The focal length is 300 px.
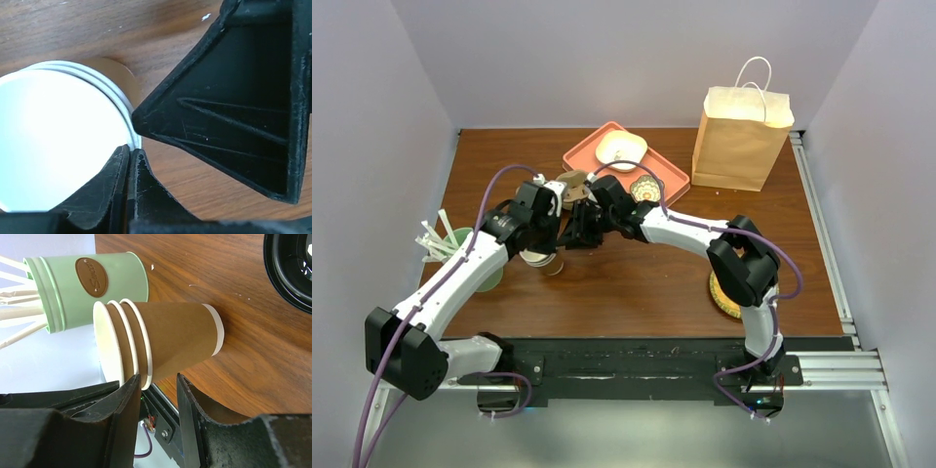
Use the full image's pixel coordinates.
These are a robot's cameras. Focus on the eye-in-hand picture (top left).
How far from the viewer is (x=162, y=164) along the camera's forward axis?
0.298 metres

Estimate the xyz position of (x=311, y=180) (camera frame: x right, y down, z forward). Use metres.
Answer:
(0.160, 0.065, 0.316)

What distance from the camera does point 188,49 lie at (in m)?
0.265

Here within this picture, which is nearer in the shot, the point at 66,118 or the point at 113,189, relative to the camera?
the point at 113,189

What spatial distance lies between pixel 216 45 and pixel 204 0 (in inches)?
6.66

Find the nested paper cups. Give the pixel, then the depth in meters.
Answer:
(43, 142), 0.162 meters

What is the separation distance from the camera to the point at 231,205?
318mm

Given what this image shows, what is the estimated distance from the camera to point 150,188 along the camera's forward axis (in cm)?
9.4

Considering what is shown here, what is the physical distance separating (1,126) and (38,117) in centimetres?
1.8

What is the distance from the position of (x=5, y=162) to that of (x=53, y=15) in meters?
0.140

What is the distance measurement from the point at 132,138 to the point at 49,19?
156mm

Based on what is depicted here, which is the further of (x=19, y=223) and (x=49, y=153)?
(x=49, y=153)

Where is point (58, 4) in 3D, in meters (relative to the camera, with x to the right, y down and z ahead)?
(-0.081, -0.094, 0.245)

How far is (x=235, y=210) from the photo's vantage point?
1.051ft

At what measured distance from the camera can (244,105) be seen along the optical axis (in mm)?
109

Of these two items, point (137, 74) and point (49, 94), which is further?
point (137, 74)

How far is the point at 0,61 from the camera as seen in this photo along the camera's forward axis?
25.6cm

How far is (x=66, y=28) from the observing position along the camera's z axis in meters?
0.251
